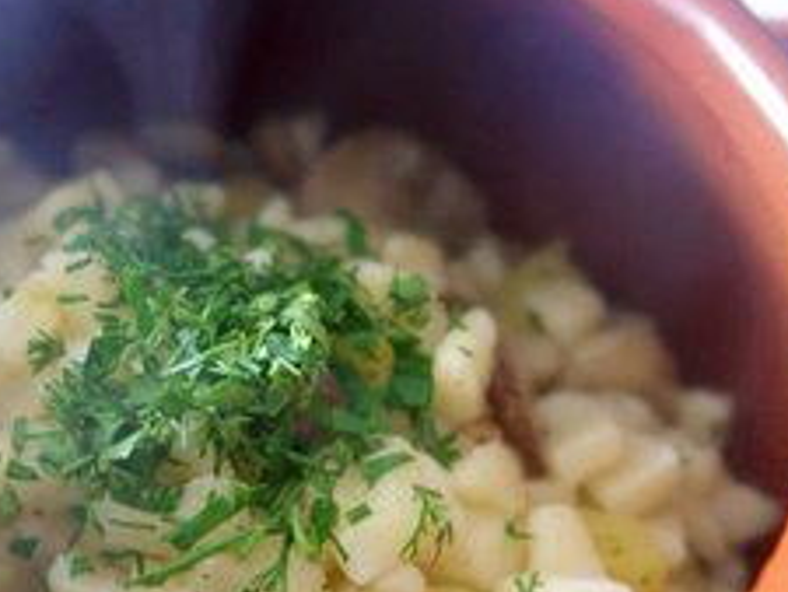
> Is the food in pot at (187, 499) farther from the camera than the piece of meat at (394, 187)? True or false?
False
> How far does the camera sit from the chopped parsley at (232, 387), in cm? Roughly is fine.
21 centimeters
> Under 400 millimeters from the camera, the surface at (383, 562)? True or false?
True
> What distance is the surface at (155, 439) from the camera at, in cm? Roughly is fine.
21 centimeters
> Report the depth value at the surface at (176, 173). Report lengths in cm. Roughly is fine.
27 centimeters
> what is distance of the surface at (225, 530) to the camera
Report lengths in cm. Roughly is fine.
21 centimeters
